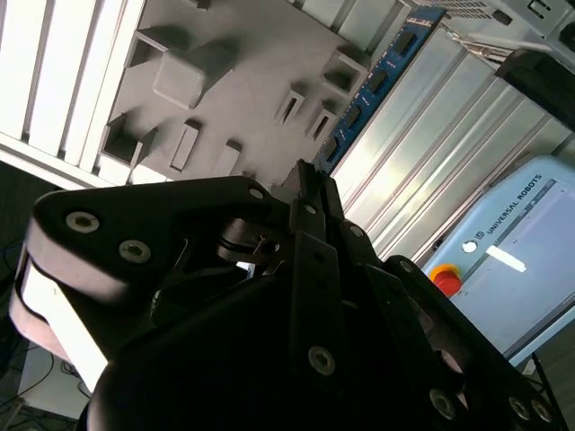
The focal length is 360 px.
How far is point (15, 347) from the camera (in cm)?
170.4
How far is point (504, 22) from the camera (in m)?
0.191
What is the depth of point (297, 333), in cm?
6.8
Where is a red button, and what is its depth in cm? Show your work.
Position in the image: (446, 280)
Opposite edges: (439, 272), (457, 291)
Apparent span = √((457 - 439)² + (291 - 272)²) = 26 px
Actual span ≈ 2.9 cm
Depth = focal length × actual span / apparent span = 360 × 2.9 / 26 = 40.2 cm
